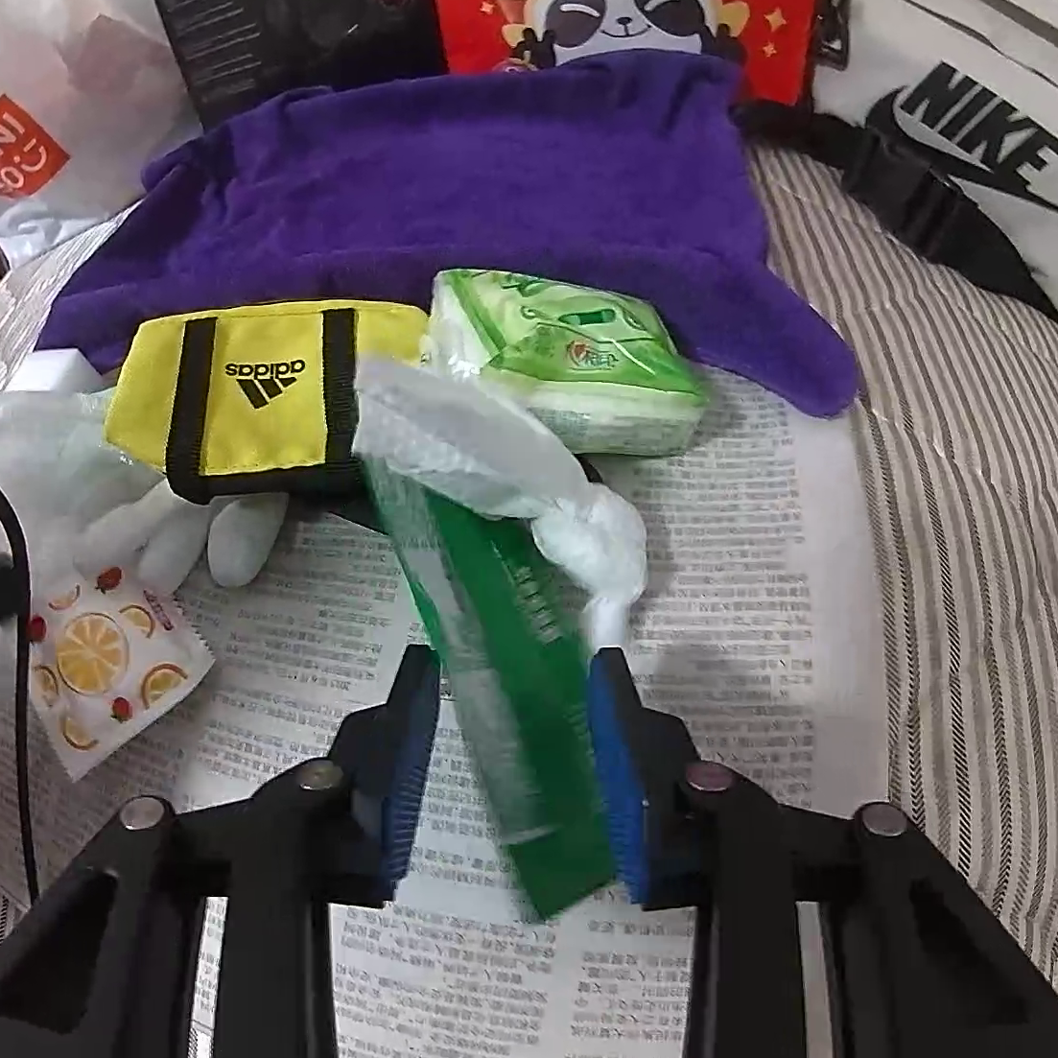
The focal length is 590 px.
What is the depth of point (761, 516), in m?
0.159
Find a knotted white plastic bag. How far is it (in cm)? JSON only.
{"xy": [502, 457], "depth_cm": 13.4}
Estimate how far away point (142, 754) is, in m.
0.142
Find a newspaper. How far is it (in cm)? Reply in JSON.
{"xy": [732, 552], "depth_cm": 15.5}
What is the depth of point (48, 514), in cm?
14.9
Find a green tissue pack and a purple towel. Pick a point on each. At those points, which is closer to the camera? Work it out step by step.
Green tissue pack: at (579, 350), depth ≈ 15.6 cm
Purple towel: at (455, 186), depth ≈ 26.6 cm
Comparison: 15.6 < 26.6
Closer: green tissue pack
